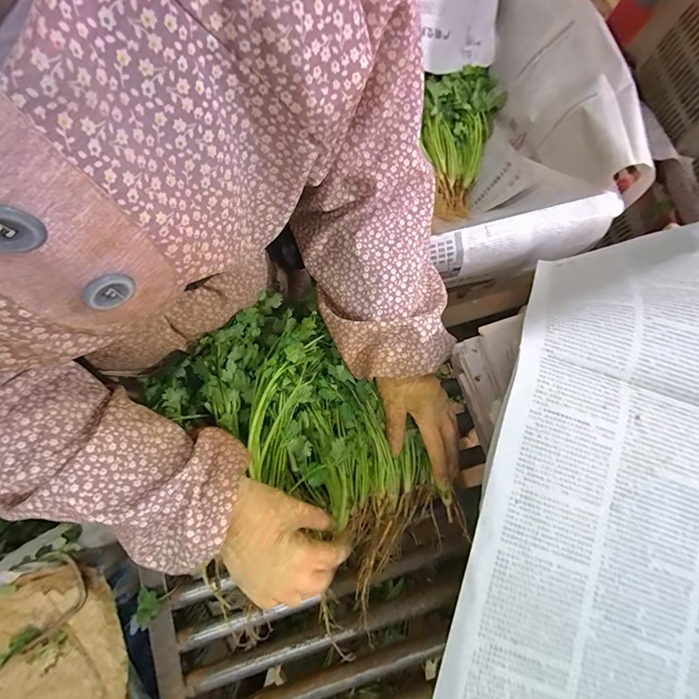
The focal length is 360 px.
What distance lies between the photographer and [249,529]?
306 mm

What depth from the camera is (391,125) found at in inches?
12.18

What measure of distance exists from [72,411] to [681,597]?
0.48 meters

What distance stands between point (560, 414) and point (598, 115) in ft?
1.65

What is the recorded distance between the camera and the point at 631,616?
25.5cm

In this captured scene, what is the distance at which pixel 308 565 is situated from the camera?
0.30 metres

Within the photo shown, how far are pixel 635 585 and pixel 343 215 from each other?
14.58 inches

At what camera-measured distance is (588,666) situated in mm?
248

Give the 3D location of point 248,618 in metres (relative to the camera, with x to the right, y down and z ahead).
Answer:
(-0.115, 0.306, 0.413)

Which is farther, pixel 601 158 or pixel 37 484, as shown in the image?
pixel 601 158

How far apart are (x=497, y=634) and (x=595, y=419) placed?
0.559ft

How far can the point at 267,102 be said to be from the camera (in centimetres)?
18.8

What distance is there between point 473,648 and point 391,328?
0.26m

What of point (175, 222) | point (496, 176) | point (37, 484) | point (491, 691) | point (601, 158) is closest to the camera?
point (175, 222)

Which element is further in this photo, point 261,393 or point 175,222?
point 261,393

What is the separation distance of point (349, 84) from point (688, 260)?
1.193 ft

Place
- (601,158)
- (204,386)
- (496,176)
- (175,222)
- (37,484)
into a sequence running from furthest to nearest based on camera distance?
1. (496,176)
2. (601,158)
3. (204,386)
4. (37,484)
5. (175,222)

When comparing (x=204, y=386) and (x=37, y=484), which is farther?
(x=204, y=386)

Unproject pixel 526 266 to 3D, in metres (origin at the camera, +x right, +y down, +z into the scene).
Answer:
(0.300, -0.141, 0.616)

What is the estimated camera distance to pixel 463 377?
0.45 m

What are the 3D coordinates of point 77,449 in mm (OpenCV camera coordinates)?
(-209, 77, 280)

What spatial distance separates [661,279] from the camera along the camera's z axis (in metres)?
0.33

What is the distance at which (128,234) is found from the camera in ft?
0.57
